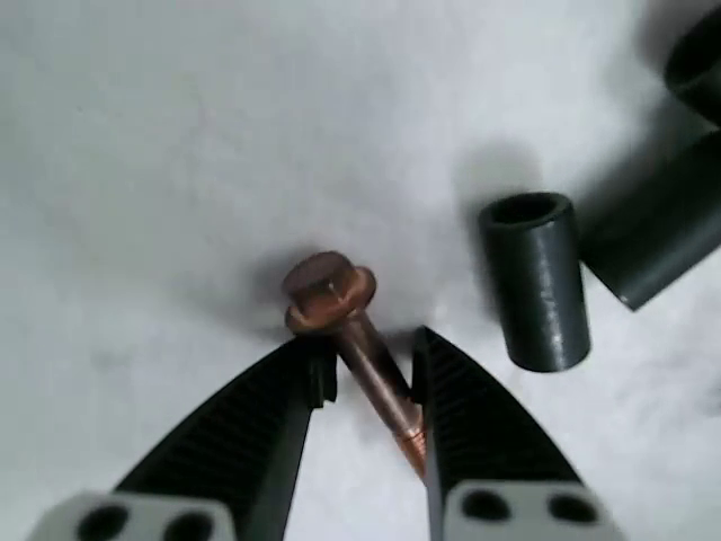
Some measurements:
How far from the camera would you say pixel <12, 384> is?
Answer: ~13.5 cm.
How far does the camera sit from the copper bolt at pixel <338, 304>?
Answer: ~11.7 cm.
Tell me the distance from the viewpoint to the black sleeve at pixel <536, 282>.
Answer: ~10.9 cm.
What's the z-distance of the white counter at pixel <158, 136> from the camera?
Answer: ~11.0 cm.
